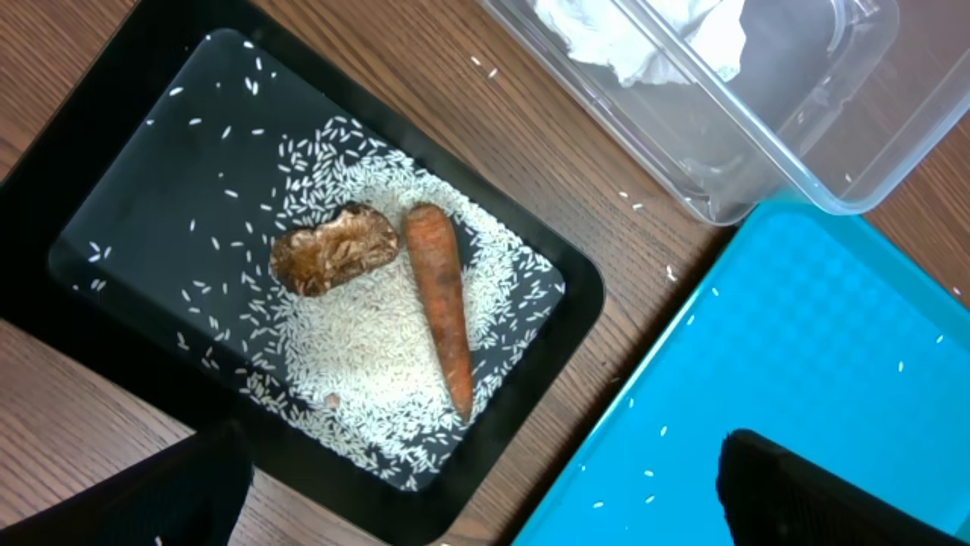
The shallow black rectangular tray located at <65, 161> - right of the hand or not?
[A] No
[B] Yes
[A]
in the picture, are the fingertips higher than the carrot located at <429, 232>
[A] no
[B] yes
[A]
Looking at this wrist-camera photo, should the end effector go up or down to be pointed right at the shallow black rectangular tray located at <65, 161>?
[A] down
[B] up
[B]
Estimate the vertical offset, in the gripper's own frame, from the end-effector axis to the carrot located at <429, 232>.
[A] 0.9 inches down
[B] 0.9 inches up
[A]
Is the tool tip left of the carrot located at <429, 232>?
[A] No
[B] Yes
[A]
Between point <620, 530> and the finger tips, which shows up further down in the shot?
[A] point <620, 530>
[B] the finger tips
[A]
